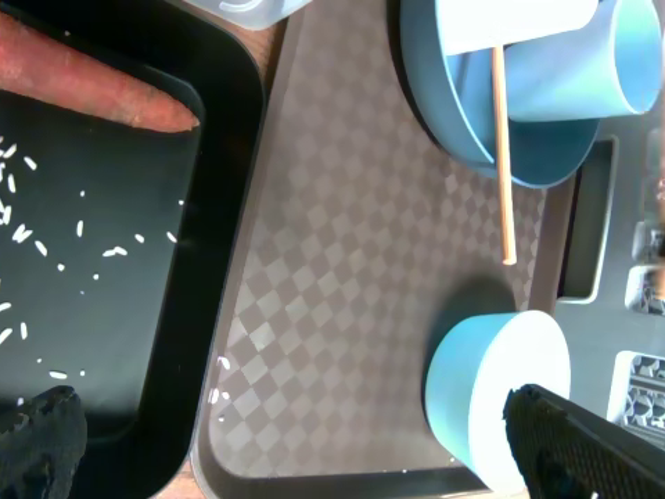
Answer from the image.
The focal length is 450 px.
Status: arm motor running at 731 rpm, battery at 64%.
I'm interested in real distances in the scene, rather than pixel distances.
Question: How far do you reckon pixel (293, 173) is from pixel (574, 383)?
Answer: That's roughly 31.0 cm.

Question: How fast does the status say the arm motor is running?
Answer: The arm motor is running at 731 rpm.

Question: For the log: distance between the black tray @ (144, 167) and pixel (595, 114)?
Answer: It's about 28.6 cm.

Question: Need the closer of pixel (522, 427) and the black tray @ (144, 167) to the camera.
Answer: Pixel (522, 427) is the nearer one.

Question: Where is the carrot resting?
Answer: In the black tray

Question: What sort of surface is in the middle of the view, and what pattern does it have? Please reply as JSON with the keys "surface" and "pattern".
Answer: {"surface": "brownish-grey tray", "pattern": "checkered diamonds"}

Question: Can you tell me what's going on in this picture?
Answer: A gripper's dark fingers hang over a black tray holding a carrot and scattered white grains, beside a brownish-grey checkered tray with blue containers and a utensil with a wooden handle.

